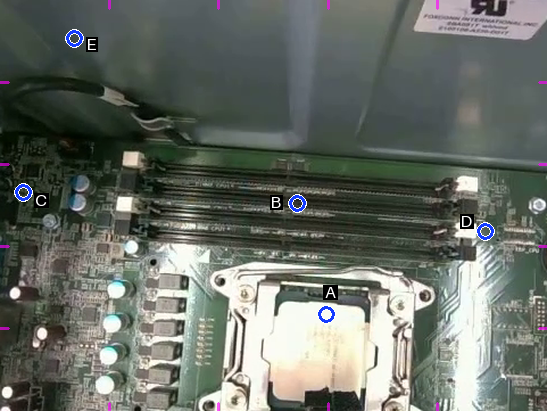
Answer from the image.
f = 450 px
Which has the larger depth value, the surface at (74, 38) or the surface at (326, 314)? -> My answer is the surface at (326, 314).
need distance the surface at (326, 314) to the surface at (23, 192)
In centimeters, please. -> Close to 15.6 centimeters.
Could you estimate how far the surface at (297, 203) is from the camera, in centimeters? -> Close to 21.3 centimeters.
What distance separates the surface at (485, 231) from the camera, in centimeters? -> It's roughly 20.7 centimeters from the lens.
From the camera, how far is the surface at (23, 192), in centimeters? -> Its depth is about 22.4 centimeters.
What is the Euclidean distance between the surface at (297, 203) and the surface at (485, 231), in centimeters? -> The distance is about 9.0 centimeters.
